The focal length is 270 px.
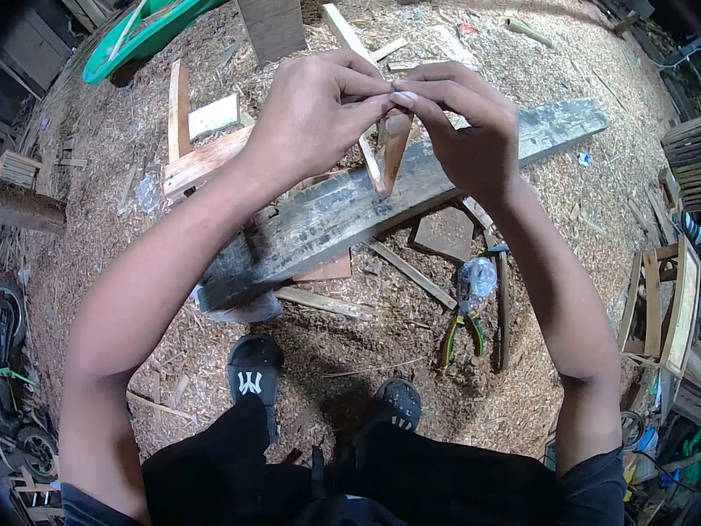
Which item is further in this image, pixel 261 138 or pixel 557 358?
pixel 557 358

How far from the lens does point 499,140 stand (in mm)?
157

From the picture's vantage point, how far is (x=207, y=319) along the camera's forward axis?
1.779 ft

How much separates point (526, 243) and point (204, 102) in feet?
2.38

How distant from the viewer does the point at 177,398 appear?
52.7 cm

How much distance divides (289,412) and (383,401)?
0.682ft

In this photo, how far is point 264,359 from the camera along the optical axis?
51.1 centimetres

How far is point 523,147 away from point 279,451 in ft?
2.89

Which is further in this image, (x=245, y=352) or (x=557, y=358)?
(x=245, y=352)

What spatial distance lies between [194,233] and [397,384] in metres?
0.51

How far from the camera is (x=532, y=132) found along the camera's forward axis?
0.46 meters

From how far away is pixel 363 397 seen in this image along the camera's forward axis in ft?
1.75

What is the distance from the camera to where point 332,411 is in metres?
0.53

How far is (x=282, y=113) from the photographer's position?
0.15m

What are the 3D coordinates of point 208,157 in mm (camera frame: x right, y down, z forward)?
(-129, -97, 210)

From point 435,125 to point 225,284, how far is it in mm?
415

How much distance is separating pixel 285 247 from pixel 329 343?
224mm

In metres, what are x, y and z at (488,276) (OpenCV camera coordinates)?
(0.288, 0.026, 0.518)

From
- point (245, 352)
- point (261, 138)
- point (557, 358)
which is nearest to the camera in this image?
point (261, 138)

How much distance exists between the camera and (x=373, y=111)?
182 millimetres

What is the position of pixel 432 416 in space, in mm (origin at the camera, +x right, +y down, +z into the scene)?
(193, 363, 550)

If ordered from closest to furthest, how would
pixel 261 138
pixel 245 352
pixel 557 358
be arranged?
pixel 261 138 < pixel 557 358 < pixel 245 352
